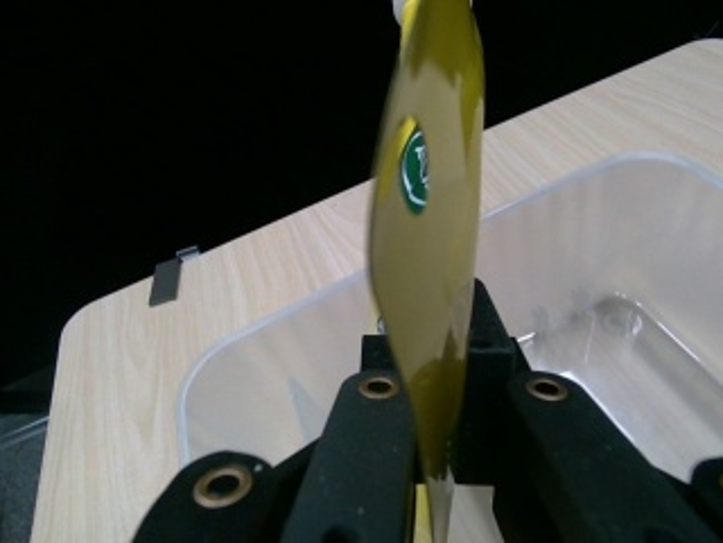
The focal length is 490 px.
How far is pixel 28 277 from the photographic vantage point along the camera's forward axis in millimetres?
911

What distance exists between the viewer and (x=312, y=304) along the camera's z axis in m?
0.21

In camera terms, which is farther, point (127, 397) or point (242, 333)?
point (127, 397)

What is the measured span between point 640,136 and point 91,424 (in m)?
0.43

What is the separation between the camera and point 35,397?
1.12 m

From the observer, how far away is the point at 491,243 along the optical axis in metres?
0.23

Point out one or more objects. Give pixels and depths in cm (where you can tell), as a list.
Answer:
- bin (685,281): 23.3 cm
- pouch (425,227)

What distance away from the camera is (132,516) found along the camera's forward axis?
269mm

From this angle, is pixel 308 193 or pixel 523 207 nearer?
pixel 523 207

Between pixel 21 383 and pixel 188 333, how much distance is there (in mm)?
972

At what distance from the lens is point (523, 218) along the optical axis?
0.736ft

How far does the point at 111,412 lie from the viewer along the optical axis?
32.0 centimetres

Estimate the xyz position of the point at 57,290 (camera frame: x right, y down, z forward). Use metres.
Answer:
(-0.574, 0.036, 0.951)

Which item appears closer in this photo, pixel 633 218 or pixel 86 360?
pixel 633 218

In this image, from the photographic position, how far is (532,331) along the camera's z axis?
27.0 cm

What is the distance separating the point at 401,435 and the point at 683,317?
9.54 inches

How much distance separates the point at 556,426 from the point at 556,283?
8.35 inches

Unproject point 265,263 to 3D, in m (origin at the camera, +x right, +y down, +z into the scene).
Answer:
(-0.072, -0.006, 0.375)
